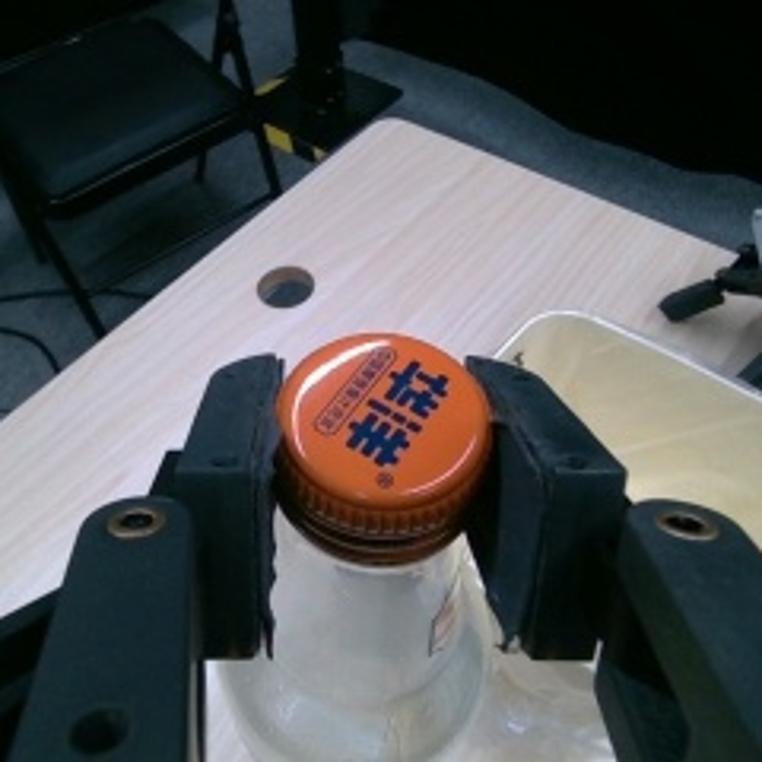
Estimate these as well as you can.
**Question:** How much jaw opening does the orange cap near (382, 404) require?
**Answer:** 2.6 cm

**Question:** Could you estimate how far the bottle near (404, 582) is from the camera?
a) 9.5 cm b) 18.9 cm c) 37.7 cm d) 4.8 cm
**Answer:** a)

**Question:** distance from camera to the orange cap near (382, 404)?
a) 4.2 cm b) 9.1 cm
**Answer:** b)

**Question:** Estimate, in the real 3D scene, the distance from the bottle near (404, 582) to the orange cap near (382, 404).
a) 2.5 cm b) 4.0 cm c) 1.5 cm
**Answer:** a)

